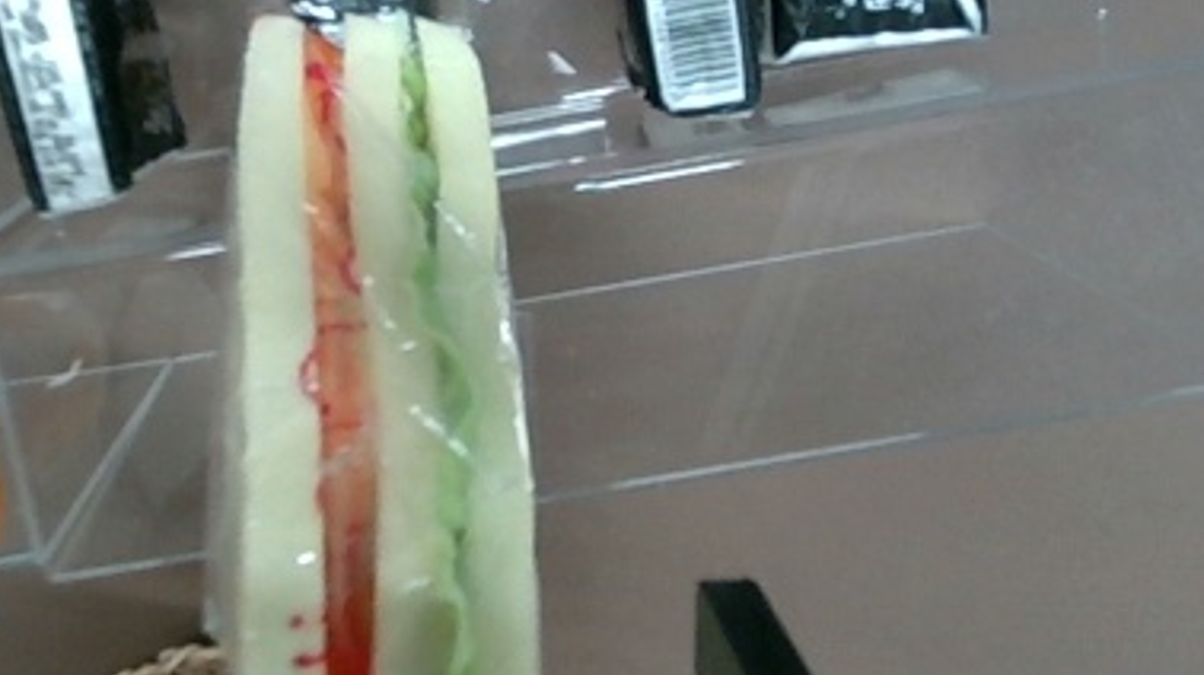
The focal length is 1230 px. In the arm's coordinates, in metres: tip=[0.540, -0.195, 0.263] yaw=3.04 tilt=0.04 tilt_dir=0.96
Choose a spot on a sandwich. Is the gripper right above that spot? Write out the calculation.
Sandwich: at (367, 396)
Spot straight below the gripper: (376, 448)
Error right in the image ≈ -0.002 m
Error up in the image ≈ 0.006 m
Image right, in the arm's axes = (cos(yaw), sin(yaw)) = (cos(3.04), sin(3.04)) = (-0.995, 0.101)
Image up, in the arm's axes = (-sin(yaw), cos(yaw)) = (-0.101, -0.995)
Move = error right * image right + error up * image up = -0.002 * (-0.995, 0.101) + 0.006 * (-0.101, -0.995) = (0.001, -0.006) m
New position = tip + move = (0.540, -0.195) + (0.001, -0.006) = (0.541, -0.201) m
Length of the move = sqrt(0.001^2 + (-0.006)^2) = 0.006 m
Lined up (within 0.02 m)? 0.006 < 0.02, so yes
